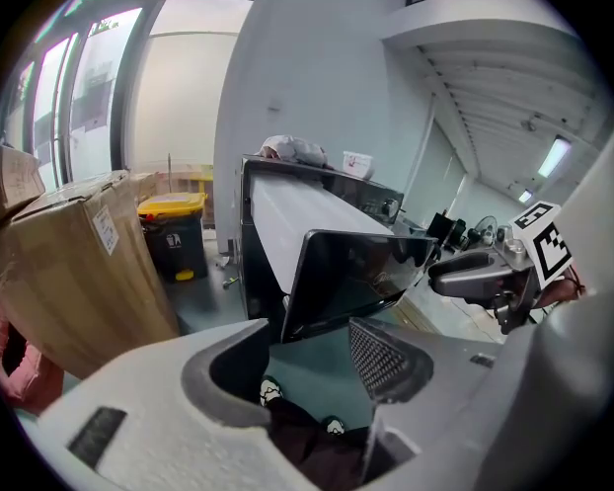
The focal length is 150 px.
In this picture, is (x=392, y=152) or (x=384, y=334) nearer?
(x=384, y=334)

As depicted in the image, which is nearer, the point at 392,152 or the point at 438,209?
the point at 392,152

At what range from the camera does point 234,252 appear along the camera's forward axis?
1.215 metres

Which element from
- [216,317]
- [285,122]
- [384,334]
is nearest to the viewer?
[384,334]

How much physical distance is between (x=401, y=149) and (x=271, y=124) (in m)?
1.570

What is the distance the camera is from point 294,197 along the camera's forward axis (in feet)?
0.743

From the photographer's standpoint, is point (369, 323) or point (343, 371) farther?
point (343, 371)

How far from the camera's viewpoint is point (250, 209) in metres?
0.310

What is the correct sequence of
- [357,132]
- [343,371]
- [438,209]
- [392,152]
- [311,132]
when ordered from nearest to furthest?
[343,371]
[311,132]
[357,132]
[392,152]
[438,209]

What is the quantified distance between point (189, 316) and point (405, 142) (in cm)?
266.2

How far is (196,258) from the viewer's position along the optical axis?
84.9cm

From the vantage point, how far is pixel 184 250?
762mm

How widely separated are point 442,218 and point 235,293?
3.419 m

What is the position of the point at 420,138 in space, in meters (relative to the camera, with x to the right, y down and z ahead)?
(1.565, -1.481, 1.490)

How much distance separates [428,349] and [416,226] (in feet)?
6.961

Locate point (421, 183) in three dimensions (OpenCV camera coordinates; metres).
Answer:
(1.874, -1.025, 1.983)

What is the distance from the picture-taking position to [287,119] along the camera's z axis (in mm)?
893

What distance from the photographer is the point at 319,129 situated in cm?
102.6

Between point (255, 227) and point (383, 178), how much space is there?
1809mm

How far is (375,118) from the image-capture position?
1122mm

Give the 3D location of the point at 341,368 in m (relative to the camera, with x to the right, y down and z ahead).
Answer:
(0.189, 0.681, 0.676)

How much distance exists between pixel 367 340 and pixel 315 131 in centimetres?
135.9

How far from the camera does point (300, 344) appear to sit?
2.471 feet
